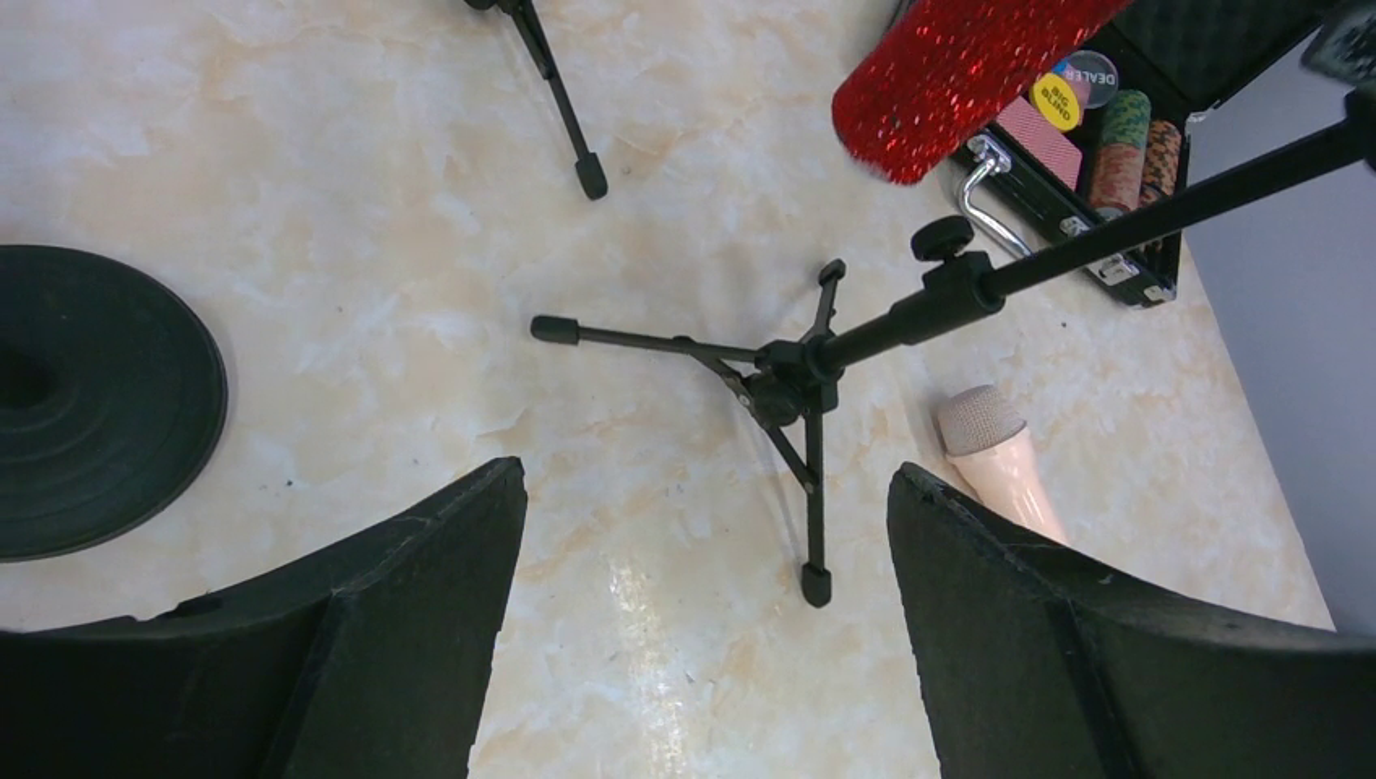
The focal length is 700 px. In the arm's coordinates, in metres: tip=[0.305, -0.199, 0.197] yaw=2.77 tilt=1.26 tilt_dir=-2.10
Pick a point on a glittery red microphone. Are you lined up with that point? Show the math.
Glittery red microphone: at (963, 52)
Going straight down, the gripper lands at: (512, 564)
Gap right in the picture ≈ 0.058 m
Gap up in the picture ≈ 0.112 m
Picture right, in the arm's axes = (cos(yaw), sin(yaw)) = (cos(2.77), sin(2.77)) = (-0.932, 0.363)
Picture up, in the arm's axes = (-sin(yaw), cos(yaw)) = (-0.363, -0.932)
Move = gap right * picture right + gap up * picture up = 0.058 * (-0.932, 0.363) + 0.112 * (-0.363, -0.932) = (-0.095, -0.083) m
Target = tip + move = (0.305, -0.199) + (-0.095, -0.083) = (0.210, -0.282) m
Distance to move = sqrt((-0.095)^2 + (-0.083)^2) = 0.126 m
Lined up (within 0.02 m)? 0.126 >= 0.02, so no
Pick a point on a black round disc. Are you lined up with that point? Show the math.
Black round disc: at (112, 365)
Going straight down, the gripper lands at: (512, 564)
Gap right in the picture ≈ -0.150 m
Gap up in the picture ≈ 0.057 m
Picture right, in the arm's axes = (cos(yaw), sin(yaw)) = (cos(2.77), sin(2.77)) = (-0.932, 0.363)
Picture up, in the arm's axes = (-sin(yaw), cos(yaw)) = (-0.363, -0.932)
Move = gap right * picture right + gap up * picture up = -0.150 * (-0.932, 0.363) + 0.057 * (-0.363, -0.932) = (0.119, -0.108) m
Target = tip + move = (0.305, -0.199) + (0.119, -0.108) = (0.424, -0.307) m
Distance to move = sqrt(0.119^2 + (-0.108)^2) = 0.161 m
Lined up (within 0.02 m)? 0.161 >= 0.02, so no
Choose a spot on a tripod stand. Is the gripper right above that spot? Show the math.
Tripod stand: at (786, 393)
Going straight down, the gripper lands at: (512, 564)
Gap right in the picture ≈ 0.099 m
Gap up in the picture ≈ 0.073 m
Picture right, in the arm's axes = (cos(yaw), sin(yaw)) = (cos(2.77), sin(2.77)) = (-0.932, 0.363)
Picture up, in the arm's axes = (-sin(yaw), cos(yaw)) = (-0.363, -0.932)
Move = gap right * picture right + gap up * picture up = 0.099 * (-0.932, 0.363) + 0.073 * (-0.363, -0.932) = (-0.119, -0.032) m
Target = tip + move = (0.305, -0.199) + (-0.119, -0.032) = (0.186, -0.231) m
Distance to move = sqrt((-0.119)^2 + (-0.032)^2) = 0.123 m
Lined up (within 0.02 m)? 0.123 >= 0.02, so no
